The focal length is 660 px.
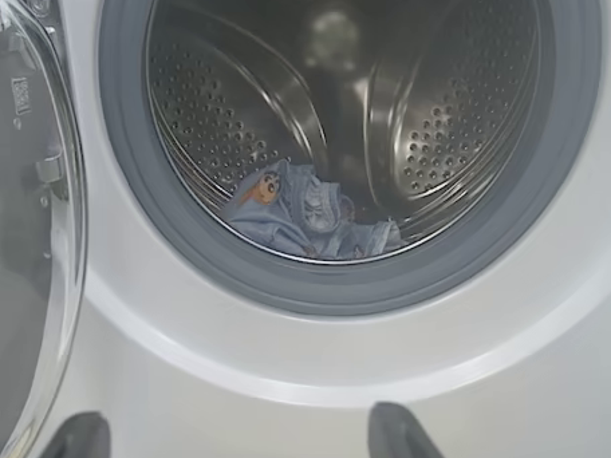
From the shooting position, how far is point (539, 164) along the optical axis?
456 millimetres

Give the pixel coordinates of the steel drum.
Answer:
(336, 83)

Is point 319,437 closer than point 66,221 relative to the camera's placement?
No

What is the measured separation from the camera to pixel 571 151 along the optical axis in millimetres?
454

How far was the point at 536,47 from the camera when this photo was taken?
0.445 m

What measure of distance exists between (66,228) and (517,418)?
382 mm

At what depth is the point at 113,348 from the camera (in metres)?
0.497

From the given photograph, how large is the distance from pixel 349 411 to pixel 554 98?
0.893 feet

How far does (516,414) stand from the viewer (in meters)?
0.516

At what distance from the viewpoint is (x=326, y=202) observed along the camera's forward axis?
0.611m

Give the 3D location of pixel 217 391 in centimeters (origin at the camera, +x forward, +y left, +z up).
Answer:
(51.2, 7.0, -13.2)

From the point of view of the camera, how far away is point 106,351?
1.634 ft

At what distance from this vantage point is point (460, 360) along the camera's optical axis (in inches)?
20.27

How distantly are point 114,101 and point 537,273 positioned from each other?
0.323 meters

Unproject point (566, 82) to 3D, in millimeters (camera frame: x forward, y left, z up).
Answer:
(436, -164, 91)

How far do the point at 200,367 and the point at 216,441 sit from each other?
7.2 centimetres

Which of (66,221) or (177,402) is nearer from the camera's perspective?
(66,221)
